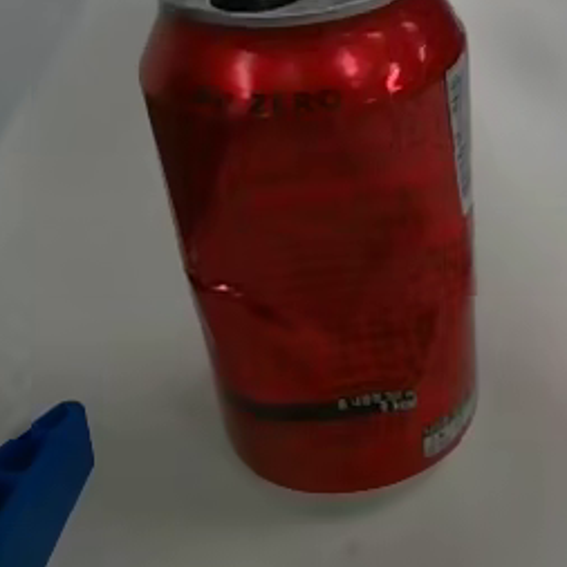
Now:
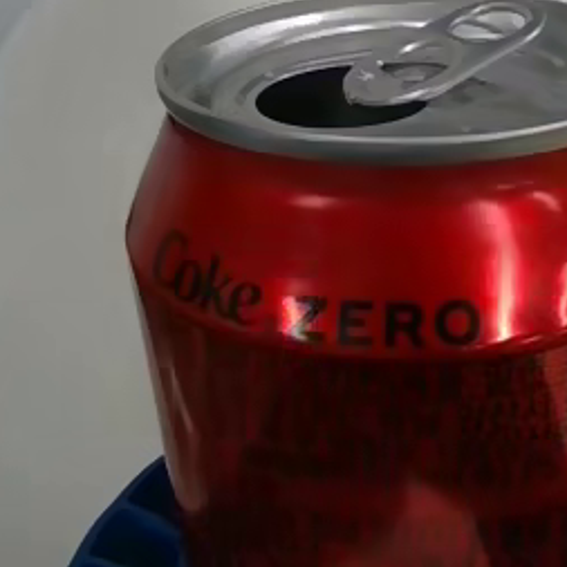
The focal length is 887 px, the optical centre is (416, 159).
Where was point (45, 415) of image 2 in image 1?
[142, 364]
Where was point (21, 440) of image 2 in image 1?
[122, 384]
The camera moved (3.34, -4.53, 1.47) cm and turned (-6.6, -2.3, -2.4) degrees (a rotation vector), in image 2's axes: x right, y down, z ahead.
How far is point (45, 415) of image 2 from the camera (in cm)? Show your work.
Same point in image 1: (142, 364)
Lens distortion: small
With the camera's turn undone = (142, 364) rotated by (6.6, 2.3, 2.4) degrees = (179, 247)
Disparity in y = 247 - 415 = -168 px
Pixels from centre = 247 - 159 = 88 px
Depth = (focal length * move down - pixels from centre * move ahead) / disparity = (887 * (-4.53) - 88 * 1.47) / (-168) = (-4018.11 - 129.36) / (-168) = -4147.47 / (-168) = 24.7 cm
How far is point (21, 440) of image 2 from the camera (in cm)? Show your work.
Same point in image 1: (122, 384)
Lens distortion: small
With the camera's turn undone = (122, 384) rotated by (6.6, 2.3, 2.4) degrees = (160, 265)
Disparity in y = 265 - 440 = -175 px
Pixels from centre = 265 - 159 = 106 px
Depth = (focal length * move down - pixels from centre * move ahead) / disparity = (887 * (-4.53) - 106 * 1.47) / (-175) = (-4018.11 - 155.82) / (-175) = -4173.93 / (-175) = 23.9 cm
